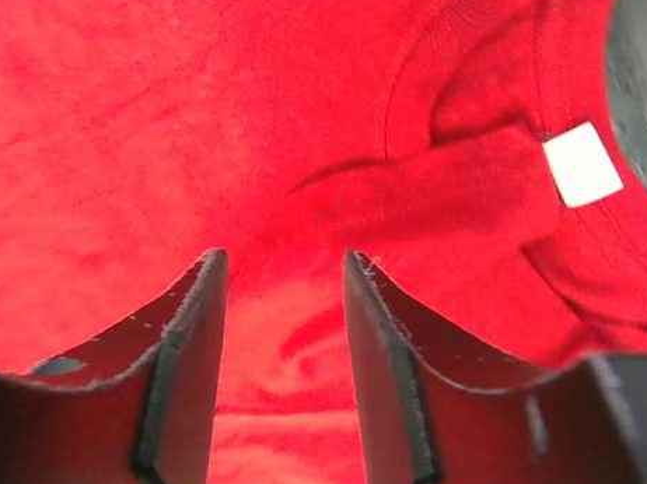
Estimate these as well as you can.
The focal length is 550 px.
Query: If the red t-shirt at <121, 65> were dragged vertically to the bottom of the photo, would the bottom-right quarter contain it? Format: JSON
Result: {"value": "no"}
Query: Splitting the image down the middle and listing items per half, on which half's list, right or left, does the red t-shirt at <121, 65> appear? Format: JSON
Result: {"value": "left"}
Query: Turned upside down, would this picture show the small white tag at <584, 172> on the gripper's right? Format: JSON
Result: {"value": "no"}
